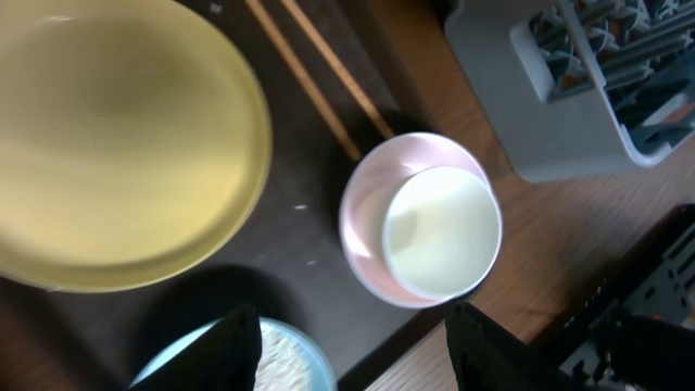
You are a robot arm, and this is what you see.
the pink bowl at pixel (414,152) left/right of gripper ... Right.
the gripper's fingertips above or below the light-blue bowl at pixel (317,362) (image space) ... Above.
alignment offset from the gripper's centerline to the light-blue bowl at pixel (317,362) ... 2.1 centimeters left; 12.8 centimeters down.
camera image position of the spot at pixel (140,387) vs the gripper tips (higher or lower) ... Lower.
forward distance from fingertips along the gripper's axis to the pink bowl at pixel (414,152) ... 16.7 centimeters.
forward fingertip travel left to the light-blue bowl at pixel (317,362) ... 8.9 centimeters.
